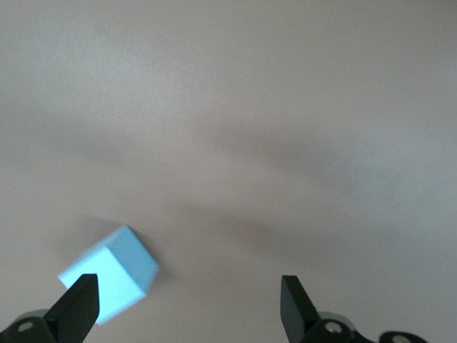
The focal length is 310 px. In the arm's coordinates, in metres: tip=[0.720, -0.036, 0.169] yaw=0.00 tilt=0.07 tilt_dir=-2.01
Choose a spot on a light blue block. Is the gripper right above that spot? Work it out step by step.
Light blue block: at (125, 268)
Going straight down, the gripper lands at: (204, 208)
Offset right in the picture ~ -0.073 m
Offset up in the picture ~ -0.042 m
Picture right, in the arm's axes = (cos(yaw), sin(yaw)) = (cos(0.00), sin(0.00)) = (1.000, 0.000)
Picture up, in the arm's axes = (-sin(yaw), cos(yaw)) = (0.000, 1.000)
Move = offset right * picture right + offset up * picture up = -0.073 * (1.000, 0.000) + (-0.042) * (0.000, 1.000) = (-0.073, -0.042) m
Goal = tip + move = (0.720, -0.036) + (-0.073, -0.042) = (0.647, -0.078) m
Distance to move = sqrt((-0.073)**2 + (-0.042)**2) = 0.084 m
Lined up (within 0.02 m)? 0.084 >= 0.02, so no
